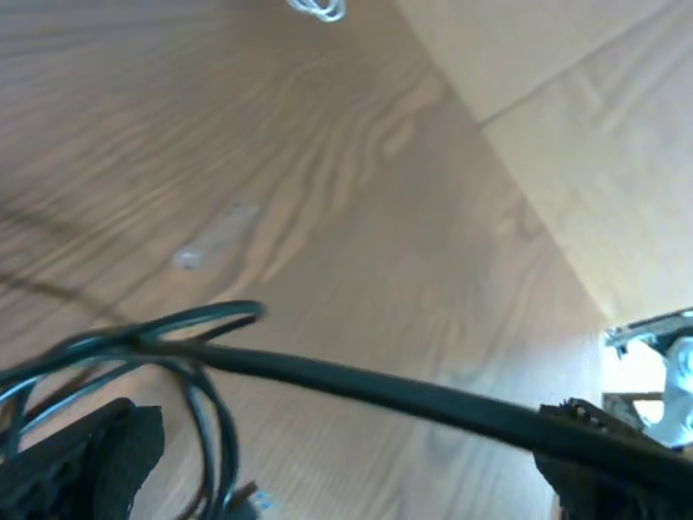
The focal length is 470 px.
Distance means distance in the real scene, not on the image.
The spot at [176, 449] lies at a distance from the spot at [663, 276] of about 74.0 centimetres.
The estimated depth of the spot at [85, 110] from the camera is 28.1 centimetres.
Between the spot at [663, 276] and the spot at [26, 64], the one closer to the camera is the spot at [26, 64].
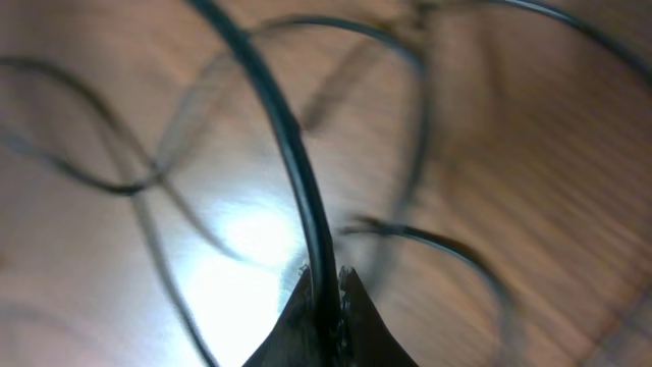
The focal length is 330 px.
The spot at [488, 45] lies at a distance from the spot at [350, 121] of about 8.1 centimetres.
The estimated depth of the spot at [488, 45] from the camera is 17.1 centimetres.
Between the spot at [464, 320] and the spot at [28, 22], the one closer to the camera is the spot at [464, 320].
